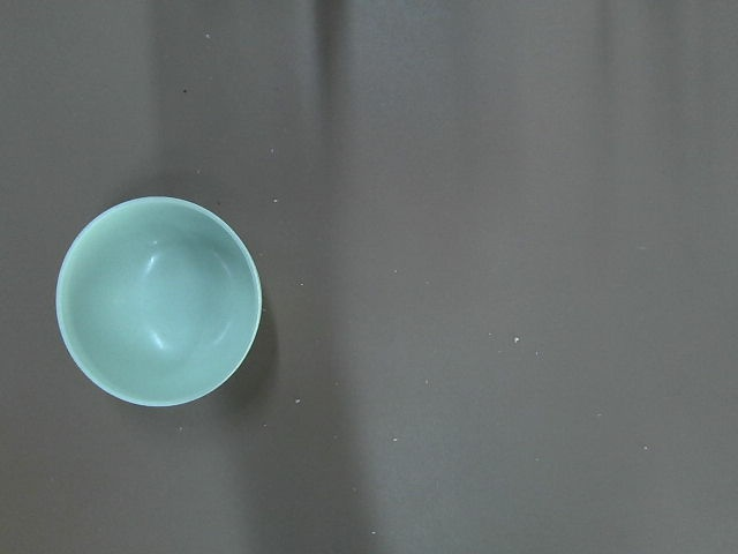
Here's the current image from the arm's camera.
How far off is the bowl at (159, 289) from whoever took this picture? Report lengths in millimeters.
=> About 393 millimeters.
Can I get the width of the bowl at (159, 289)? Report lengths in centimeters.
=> About 13.3 centimeters.
